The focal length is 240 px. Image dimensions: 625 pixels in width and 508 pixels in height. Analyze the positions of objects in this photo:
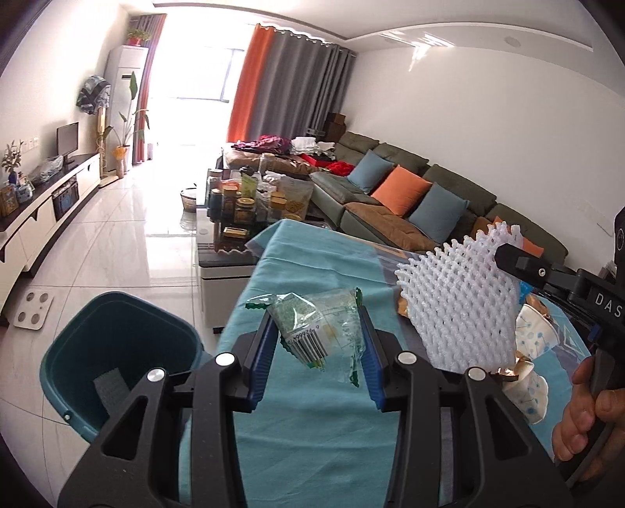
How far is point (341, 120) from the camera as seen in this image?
3.324 meters

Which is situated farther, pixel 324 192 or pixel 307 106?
pixel 307 106

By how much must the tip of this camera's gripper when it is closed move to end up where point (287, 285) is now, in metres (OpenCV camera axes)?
(-0.036, 0.008, 0.184)

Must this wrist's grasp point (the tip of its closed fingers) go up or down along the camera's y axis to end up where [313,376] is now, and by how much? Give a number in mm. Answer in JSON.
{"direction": "down", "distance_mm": 85}

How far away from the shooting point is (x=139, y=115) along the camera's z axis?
2214 mm

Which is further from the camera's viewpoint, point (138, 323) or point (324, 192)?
point (324, 192)

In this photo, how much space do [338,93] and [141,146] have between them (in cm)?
321.3

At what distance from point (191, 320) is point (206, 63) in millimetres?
4202

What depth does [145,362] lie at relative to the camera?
30.5cm

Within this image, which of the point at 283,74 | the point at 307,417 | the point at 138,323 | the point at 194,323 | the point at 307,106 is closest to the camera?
the point at 307,417

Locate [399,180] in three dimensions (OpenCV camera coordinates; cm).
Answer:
(73.4, -62.4, 192.8)

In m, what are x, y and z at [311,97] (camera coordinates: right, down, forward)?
(-0.055, -2.468, 3.262)

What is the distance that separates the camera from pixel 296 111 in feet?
10.894

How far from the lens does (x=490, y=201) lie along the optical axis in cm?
145.8

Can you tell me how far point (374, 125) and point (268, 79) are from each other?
1.707 m

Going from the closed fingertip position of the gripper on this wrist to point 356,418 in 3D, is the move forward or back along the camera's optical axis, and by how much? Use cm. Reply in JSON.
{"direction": "forward", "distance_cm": 4.9}

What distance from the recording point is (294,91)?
3.111 metres

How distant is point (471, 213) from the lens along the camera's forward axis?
4.882 ft

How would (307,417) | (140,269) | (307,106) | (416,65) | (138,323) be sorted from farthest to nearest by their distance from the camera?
(307,106)
(416,65)
(140,269)
(138,323)
(307,417)

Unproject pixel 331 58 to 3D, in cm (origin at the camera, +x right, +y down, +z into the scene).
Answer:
(25.9, -312.5, 293.2)

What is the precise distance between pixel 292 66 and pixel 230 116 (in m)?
1.231

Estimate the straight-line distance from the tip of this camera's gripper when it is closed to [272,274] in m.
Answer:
0.202

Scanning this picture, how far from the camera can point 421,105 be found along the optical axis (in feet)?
6.948

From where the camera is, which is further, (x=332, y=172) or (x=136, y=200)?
(x=332, y=172)

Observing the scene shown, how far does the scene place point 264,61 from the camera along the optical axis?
8.680ft

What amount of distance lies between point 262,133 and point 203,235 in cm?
299.7

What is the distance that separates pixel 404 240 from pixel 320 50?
11.270ft
